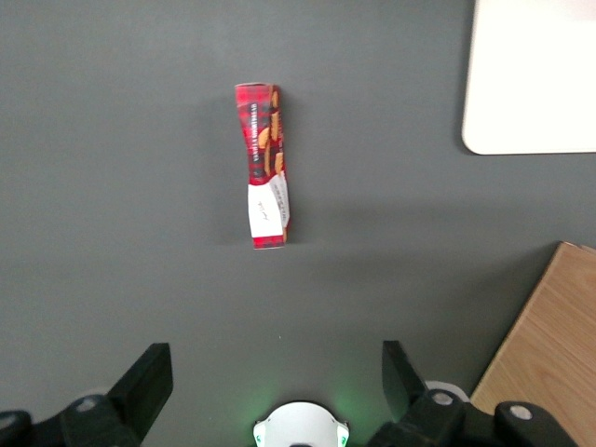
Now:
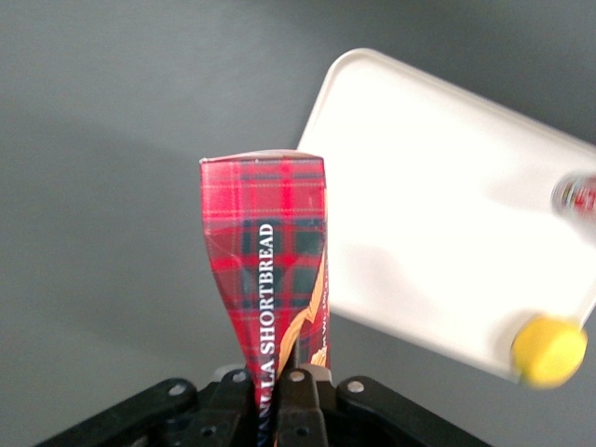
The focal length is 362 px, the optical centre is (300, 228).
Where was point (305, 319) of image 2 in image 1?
moved
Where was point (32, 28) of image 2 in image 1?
[261, 41]
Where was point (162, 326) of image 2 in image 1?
[407, 215]
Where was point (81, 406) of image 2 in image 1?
[367, 293]
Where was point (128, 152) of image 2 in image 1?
[349, 99]
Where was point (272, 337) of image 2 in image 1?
moved
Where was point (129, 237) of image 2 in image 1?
[367, 160]
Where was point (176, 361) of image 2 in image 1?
[424, 236]
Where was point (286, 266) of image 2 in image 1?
moved
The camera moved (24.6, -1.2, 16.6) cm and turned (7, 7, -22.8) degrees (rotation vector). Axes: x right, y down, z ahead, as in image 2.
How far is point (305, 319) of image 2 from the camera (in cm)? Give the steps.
Match in image 1: it moved, so can't triangulate
Estimated depth ≈ 11.9 cm
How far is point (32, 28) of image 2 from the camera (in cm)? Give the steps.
Match in image 1: (261, 41)
Lens distortion: small
With the camera's turn undone = (261, 41) rotated by (-7, -7, 22.8) degrees = (284, 83)
Parallax in x = 284 - 32 = 252 px
Pixels from centre = 284 - 300 = -16 px
Depth = (focal length * move right - pixels from centre * move ahead) / parallax = (362 * 24.6 - (-16) * 16.6) / 252 = (8905.2 - (-265.6)) / 252 = 9170.8 / 252 = 36.4 cm
